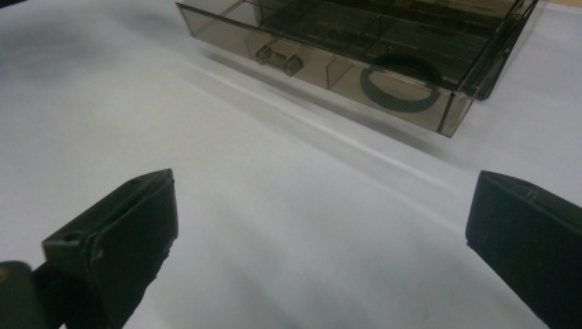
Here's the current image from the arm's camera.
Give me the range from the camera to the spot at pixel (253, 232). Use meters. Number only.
0.162

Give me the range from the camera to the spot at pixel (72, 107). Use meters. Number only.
0.254

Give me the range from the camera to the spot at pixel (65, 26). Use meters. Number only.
0.366

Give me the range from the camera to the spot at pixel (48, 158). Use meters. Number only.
0.216

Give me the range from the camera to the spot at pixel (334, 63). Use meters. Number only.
0.177

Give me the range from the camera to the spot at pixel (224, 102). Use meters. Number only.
0.239

